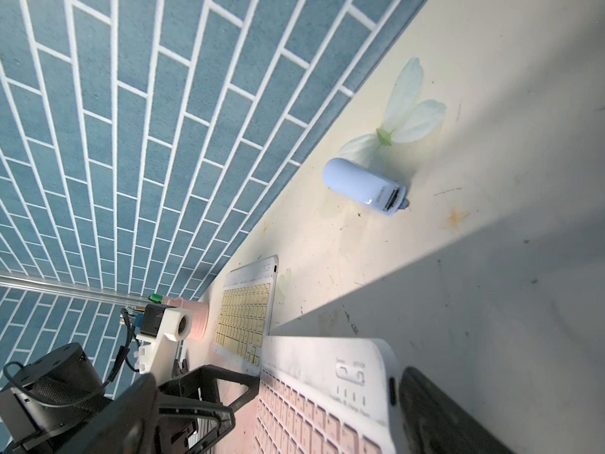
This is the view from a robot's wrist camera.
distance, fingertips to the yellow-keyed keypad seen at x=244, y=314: 34 cm.
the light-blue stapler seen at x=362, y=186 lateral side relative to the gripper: Right.
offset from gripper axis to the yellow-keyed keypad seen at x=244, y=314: Left: 5 cm and down: 21 cm.
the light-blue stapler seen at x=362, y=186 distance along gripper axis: 12 cm.
